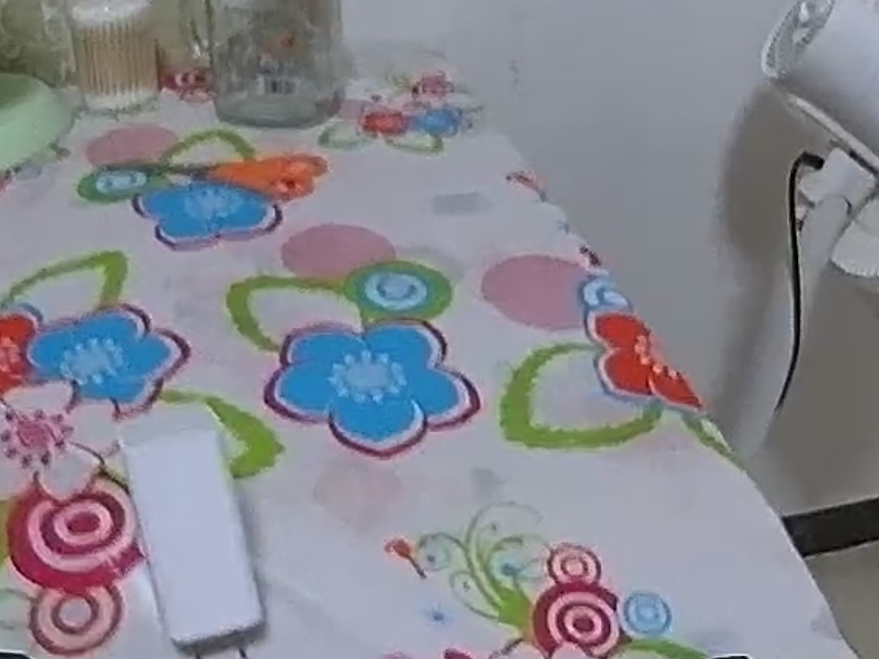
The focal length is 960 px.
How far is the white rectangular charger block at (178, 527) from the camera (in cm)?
25.2
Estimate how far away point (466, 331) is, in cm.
39.8
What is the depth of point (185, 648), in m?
0.272
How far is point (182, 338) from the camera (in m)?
0.396
